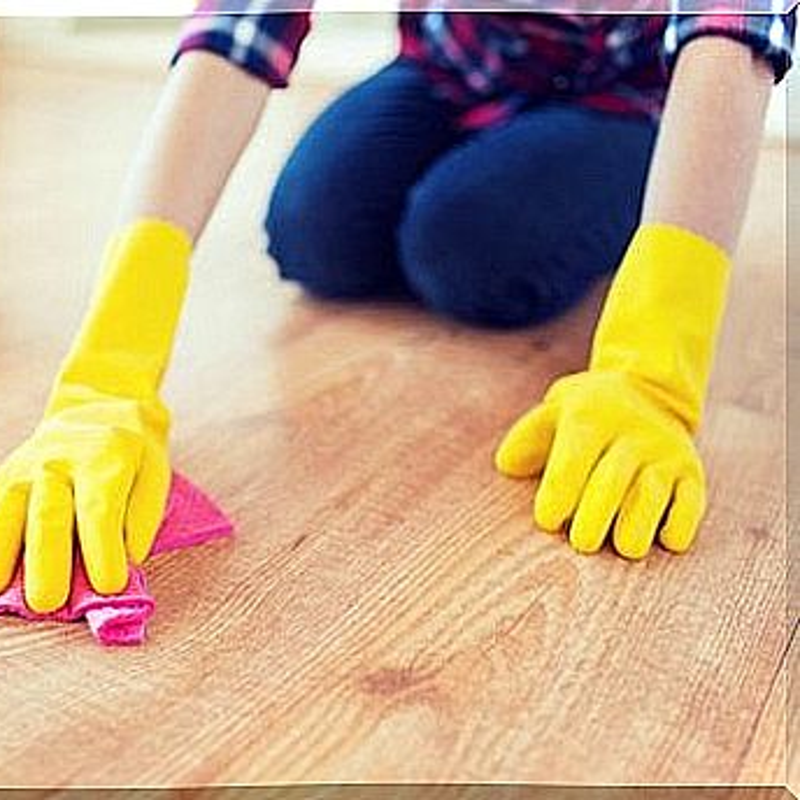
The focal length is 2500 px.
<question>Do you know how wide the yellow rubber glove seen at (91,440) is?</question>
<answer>0.09 metres</answer>
